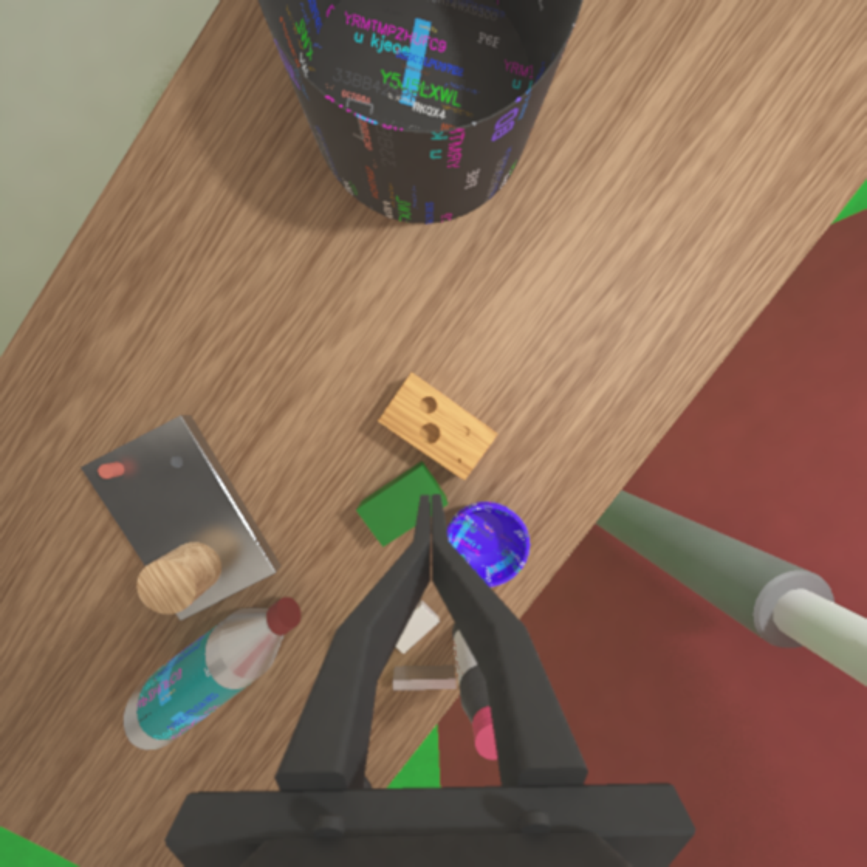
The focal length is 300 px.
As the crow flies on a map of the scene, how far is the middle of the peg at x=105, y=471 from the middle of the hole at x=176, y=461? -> Roughly 2in.
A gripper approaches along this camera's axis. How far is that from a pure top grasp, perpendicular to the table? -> Roughly 6 degrees.
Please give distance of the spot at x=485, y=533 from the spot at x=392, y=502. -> Roughly 4in.
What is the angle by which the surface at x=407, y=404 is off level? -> Roughly 0 degrees.
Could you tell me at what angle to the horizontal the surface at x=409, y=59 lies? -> Roughly 0 degrees.
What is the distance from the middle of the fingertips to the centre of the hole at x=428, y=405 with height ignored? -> Roughly 2in.
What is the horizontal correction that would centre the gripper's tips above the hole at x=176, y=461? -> Roughly 10in.
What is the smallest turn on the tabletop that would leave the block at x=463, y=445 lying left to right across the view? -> Roughly 35 degrees.
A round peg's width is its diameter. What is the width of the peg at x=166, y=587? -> Roughly 2in.
